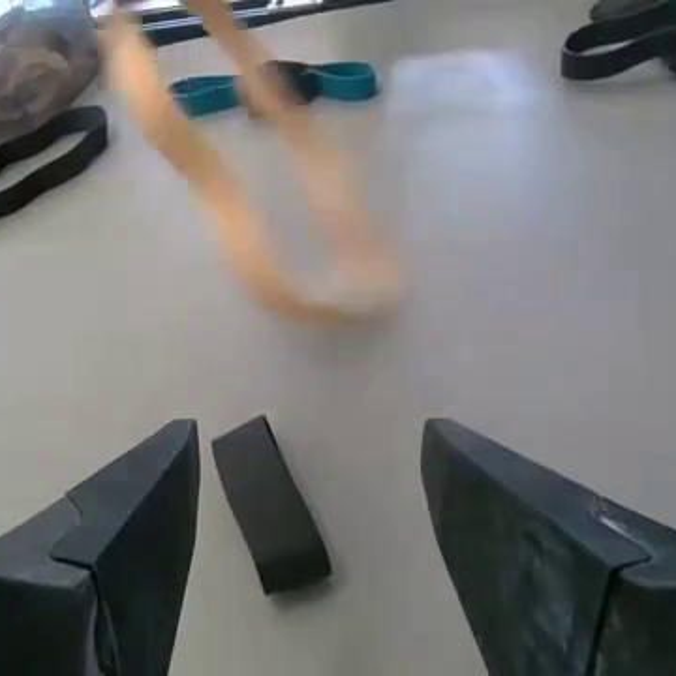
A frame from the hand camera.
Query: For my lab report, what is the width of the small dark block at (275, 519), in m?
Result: About 0.018 m
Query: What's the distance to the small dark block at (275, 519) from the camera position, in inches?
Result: About 6.6 in
